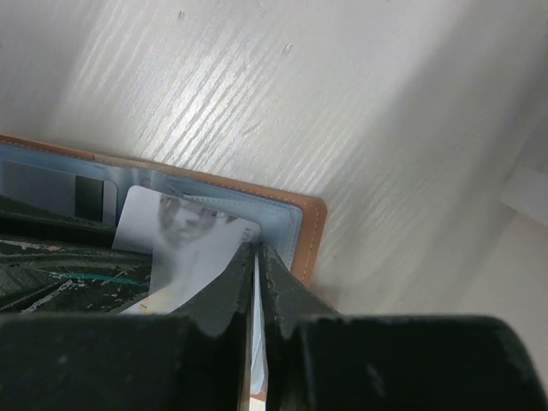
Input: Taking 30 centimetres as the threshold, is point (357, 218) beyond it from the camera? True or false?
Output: False.
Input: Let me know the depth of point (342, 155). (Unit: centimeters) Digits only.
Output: 14.7
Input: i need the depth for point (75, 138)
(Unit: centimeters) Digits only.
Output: 15.8
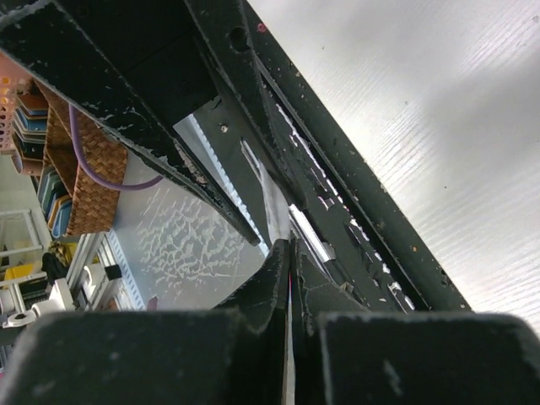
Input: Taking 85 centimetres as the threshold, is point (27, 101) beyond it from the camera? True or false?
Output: False.
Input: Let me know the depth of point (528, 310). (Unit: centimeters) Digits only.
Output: 23.8
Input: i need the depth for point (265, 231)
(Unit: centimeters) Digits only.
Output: 41.1
